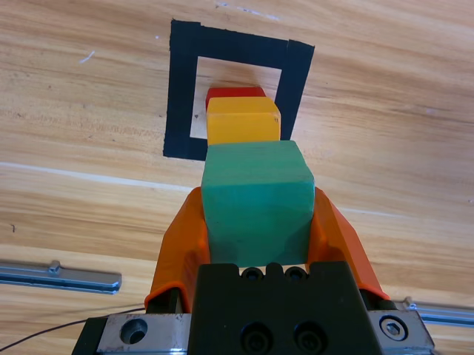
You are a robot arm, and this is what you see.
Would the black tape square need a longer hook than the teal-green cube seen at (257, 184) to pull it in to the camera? yes
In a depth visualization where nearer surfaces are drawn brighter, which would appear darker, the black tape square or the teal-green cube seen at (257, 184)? the black tape square
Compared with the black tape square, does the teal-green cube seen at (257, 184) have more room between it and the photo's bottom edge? no
